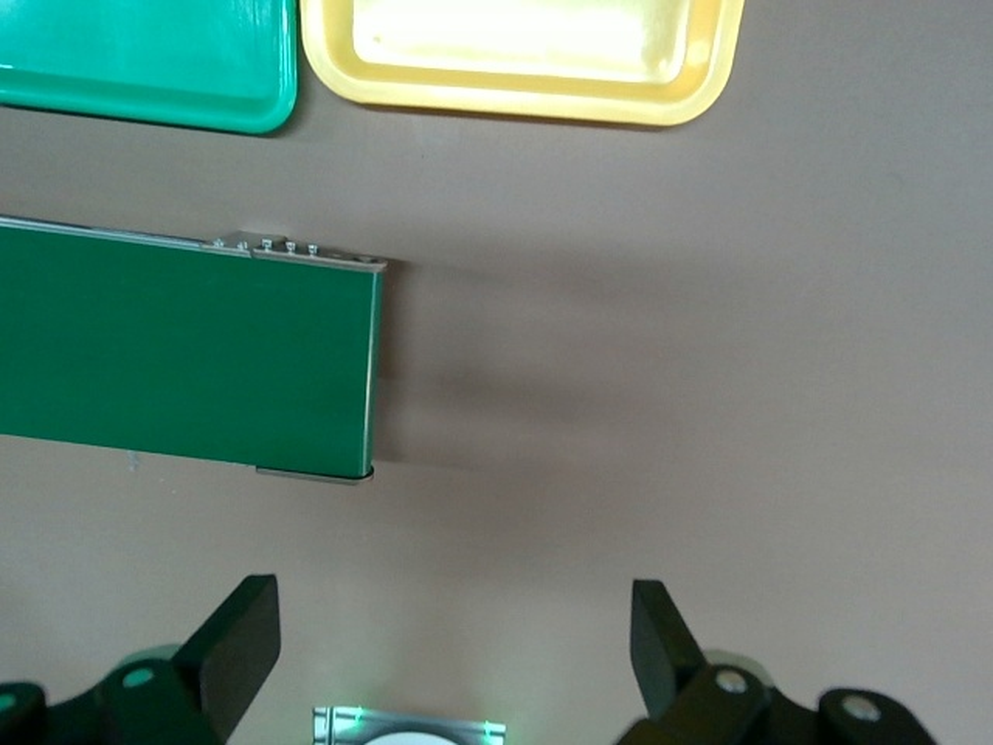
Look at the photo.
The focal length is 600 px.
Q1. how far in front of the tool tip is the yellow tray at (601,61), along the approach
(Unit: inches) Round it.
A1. The yellow tray at (601,61): 10 in.

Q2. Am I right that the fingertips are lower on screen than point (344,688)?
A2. No.

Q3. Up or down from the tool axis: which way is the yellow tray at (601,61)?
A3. The gripper should go up.

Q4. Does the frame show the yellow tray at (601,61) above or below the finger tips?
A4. The yellow tray at (601,61) appears above the finger tips in the frame.

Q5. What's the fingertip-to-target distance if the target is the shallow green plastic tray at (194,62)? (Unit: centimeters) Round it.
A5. Estimated at 40 cm.

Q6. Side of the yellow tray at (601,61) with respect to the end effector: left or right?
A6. Going by the photo, right.

